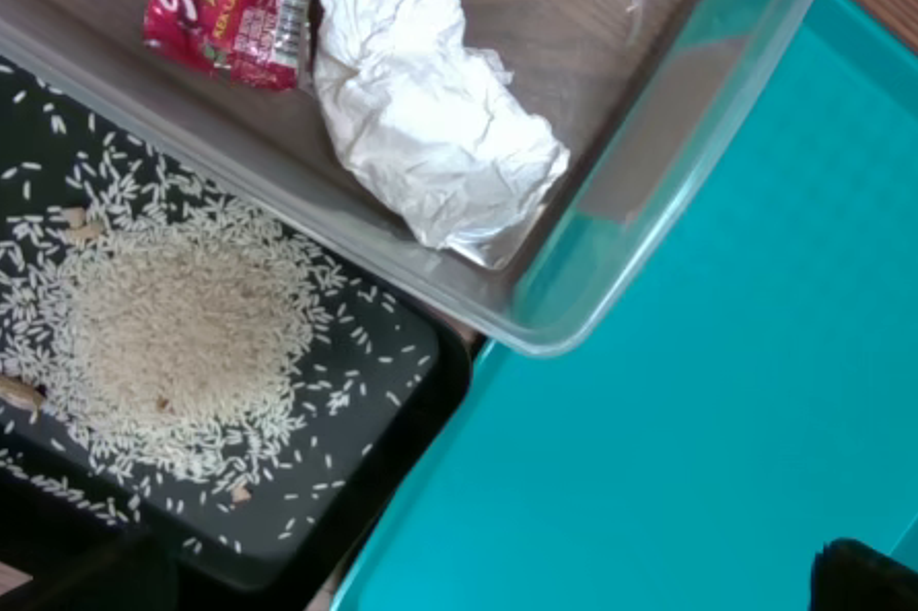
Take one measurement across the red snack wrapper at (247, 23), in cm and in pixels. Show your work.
True size ≈ 5.9 cm
Endpoints: (145, 23), (305, 23)
Size in the image = 305 - 145 = 160 px
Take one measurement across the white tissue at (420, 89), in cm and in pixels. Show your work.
True size ≈ 6.7 cm
Endpoints: (335, 150), (476, 49)
Size in the image = √((476 - 335)² + (150 - 49)²) = 173 px
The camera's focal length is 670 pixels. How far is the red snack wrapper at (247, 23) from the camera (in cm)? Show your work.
Depth = focal length × true size / size in the image = 670 × 5.9 / 160 = 24.7 cm
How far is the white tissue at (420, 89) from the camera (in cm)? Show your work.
Depth = focal length × true size / size in the image = 670 × 6.7 / 173 = 25.9 cm
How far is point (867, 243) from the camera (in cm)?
35.1
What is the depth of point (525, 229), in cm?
30.5
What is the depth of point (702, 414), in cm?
35.6
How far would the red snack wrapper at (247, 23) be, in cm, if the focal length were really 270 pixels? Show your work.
Depth = focal length × true size / size in the image = 270 × 5.9 / 160 = 10.0 cm
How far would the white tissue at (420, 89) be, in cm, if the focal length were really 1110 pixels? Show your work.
Depth = focal length × true size / size in the image = 1110 × 6.7 / 173 = 43.0 cm
